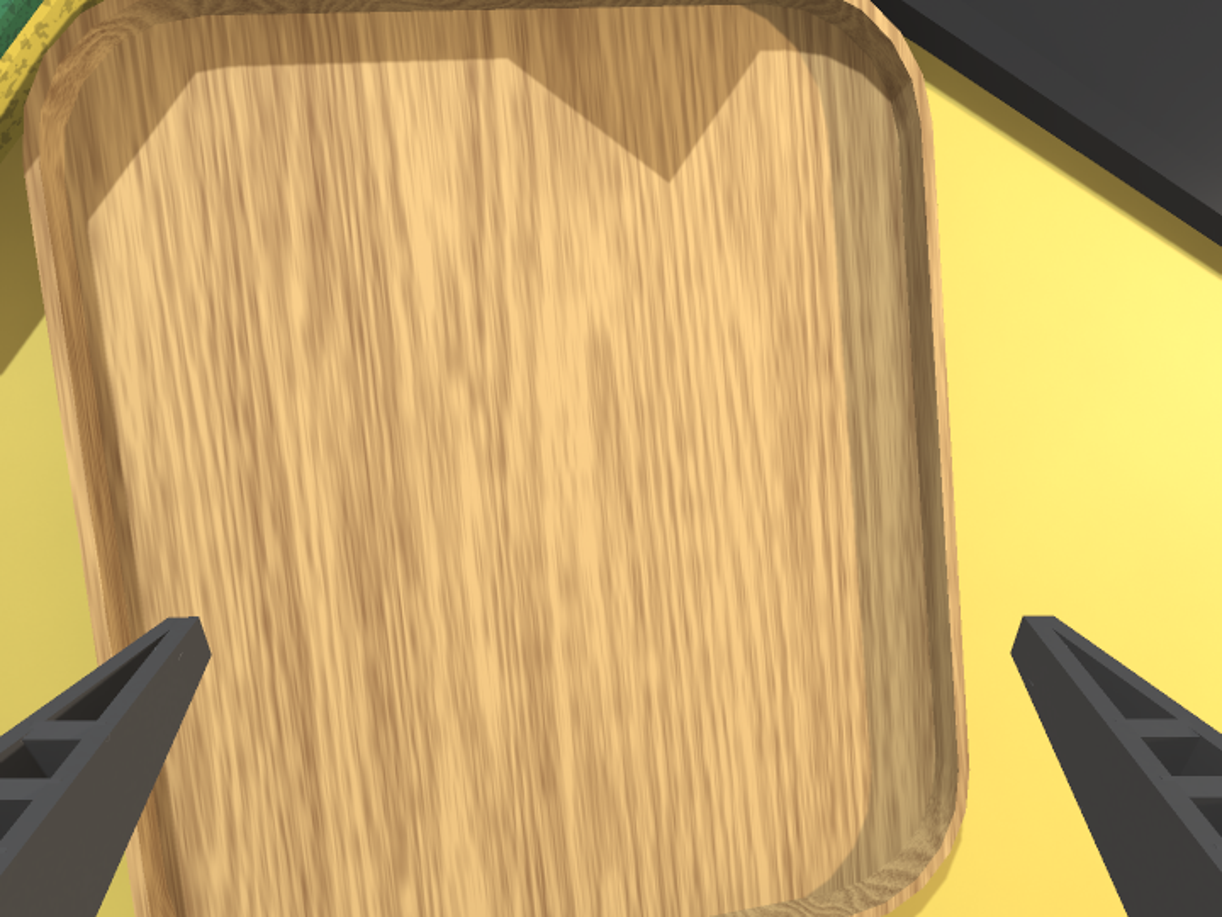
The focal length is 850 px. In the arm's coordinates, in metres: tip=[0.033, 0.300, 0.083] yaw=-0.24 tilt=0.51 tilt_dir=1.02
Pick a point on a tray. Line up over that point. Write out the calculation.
Tray: pixel (515, 449)
Where the gripper would land: (542, 524)
Error right in the picture ≈ -0.006 m
Error up in the picture ≈ 0.018 m
Picture right, in the arm's axes = (cos(yaw), sin(yaw)) = (cos(-0.24), sin(-0.24)) = (0.971, -0.238)
Picture up, in the arm's axes = (-sin(yaw), cos(yaw)) = (0.238, 0.971)
Move = error right · picture right + error up · picture up = -0.006 · (0.971, -0.238) + 0.018 · (0.238, 0.971) = (-0.002, 0.019) m
Goal = tip + move = (0.033, 0.300) + (-0.002, 0.019) = (0.031, 0.319) m
Distance to move = √((-0.002)² + 0.019²) = 0.019 m
Lined up before the move (within 0.02 m)? 0.019 < 0.02, so yes
